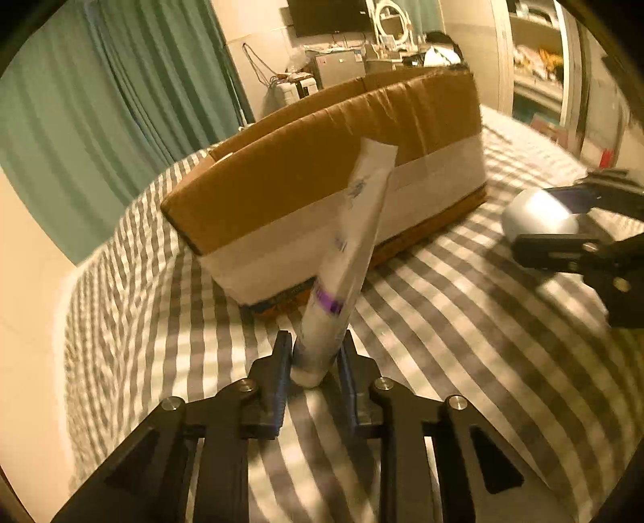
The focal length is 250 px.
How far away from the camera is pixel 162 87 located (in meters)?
1.296

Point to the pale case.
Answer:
(538, 217)

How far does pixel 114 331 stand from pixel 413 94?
38.9cm

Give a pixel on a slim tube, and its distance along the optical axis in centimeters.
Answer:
(348, 257), 9.1 centimeters

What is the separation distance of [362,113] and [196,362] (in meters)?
0.178

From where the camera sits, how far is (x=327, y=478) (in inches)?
3.53

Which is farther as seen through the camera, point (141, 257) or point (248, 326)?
point (141, 257)

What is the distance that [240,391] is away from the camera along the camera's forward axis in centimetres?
7.4

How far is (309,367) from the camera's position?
0.106 m

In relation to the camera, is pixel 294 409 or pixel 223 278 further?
pixel 223 278

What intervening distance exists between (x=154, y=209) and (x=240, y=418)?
391mm

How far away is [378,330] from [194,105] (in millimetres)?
2262

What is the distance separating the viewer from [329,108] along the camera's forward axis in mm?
107

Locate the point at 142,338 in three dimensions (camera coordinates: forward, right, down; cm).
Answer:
(16.9, -14.4, 5.3)

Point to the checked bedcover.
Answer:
[462,342]

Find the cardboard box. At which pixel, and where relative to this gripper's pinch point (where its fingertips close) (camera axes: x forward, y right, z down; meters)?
(322, 188), offset (0.001, 0.005, -0.083)

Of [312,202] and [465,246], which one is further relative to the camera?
[465,246]

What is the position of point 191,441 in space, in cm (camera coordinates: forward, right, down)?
(6.1, -4.0, 5.4)

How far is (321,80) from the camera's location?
1.415m

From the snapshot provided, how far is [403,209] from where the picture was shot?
0.158 m

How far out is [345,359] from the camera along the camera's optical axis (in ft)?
0.312
